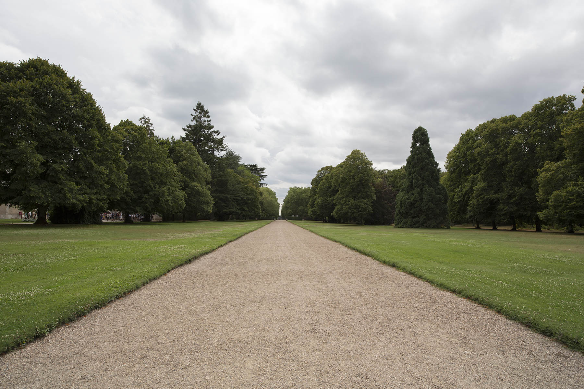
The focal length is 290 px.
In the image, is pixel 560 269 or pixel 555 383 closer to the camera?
pixel 555 383

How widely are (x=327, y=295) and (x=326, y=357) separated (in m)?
3.12

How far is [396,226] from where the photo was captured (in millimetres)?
49281

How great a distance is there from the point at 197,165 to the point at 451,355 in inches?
2173

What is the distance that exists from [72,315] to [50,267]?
5.14 metres

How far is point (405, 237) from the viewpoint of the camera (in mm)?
24625

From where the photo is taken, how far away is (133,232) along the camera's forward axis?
1029 inches

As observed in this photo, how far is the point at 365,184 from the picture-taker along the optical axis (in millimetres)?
59594

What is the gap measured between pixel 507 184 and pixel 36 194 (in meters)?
52.7

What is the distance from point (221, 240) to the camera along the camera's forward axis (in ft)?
64.1

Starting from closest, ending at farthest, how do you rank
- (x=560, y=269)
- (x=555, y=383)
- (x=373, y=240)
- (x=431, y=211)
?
(x=555, y=383) < (x=560, y=269) < (x=373, y=240) < (x=431, y=211)

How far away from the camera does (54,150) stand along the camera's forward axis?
27141 mm

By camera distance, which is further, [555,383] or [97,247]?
[97,247]

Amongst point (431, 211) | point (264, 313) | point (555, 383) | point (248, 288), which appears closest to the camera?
point (555, 383)

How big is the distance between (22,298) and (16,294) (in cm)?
45

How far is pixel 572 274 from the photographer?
30.6 ft

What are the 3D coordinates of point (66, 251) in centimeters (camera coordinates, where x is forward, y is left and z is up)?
(1266, 972, -245)

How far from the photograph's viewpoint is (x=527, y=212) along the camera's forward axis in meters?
37.9

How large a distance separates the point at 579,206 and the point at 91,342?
38.9 meters

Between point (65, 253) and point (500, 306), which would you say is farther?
point (65, 253)

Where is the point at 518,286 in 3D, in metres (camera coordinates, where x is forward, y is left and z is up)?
(7.62, -5.86, -2.38)

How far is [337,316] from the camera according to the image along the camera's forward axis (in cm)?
545

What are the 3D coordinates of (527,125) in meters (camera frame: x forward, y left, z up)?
(39.00, -31.16, 9.14)
